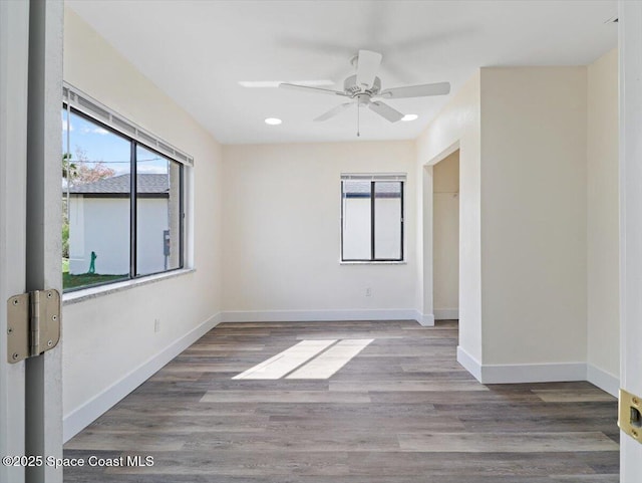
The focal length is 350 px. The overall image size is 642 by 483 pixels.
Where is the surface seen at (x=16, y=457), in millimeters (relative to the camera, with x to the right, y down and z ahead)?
(-435, 308, 500)

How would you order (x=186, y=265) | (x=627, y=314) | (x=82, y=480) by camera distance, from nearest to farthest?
(x=627, y=314) < (x=82, y=480) < (x=186, y=265)

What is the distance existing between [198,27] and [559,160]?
2913 millimetres

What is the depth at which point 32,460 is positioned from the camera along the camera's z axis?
526mm

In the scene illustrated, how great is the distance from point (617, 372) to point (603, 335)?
270mm

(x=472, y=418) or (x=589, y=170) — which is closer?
(x=472, y=418)

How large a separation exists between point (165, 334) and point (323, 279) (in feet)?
7.67

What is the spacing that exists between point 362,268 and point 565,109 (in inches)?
118

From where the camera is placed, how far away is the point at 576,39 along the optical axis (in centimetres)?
247

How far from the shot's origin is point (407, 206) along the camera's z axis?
5082 millimetres

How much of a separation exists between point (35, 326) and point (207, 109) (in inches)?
142

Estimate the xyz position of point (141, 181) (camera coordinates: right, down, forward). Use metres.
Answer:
(-1.60, -0.54, 3.13)

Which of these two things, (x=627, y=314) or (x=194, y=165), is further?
(x=194, y=165)

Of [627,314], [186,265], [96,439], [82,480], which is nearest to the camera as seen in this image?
[627,314]

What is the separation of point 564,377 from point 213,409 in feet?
9.25

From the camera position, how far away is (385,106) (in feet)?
9.39

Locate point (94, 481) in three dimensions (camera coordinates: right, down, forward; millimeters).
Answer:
(-1148, 1216, 1777)

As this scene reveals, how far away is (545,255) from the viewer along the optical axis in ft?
9.51

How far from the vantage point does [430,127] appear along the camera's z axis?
13.9 feet

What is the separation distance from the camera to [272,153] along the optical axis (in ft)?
16.6

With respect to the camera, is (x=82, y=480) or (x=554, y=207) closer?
(x=82, y=480)

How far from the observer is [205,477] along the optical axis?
1780 millimetres

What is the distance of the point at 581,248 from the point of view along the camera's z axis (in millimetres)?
2887
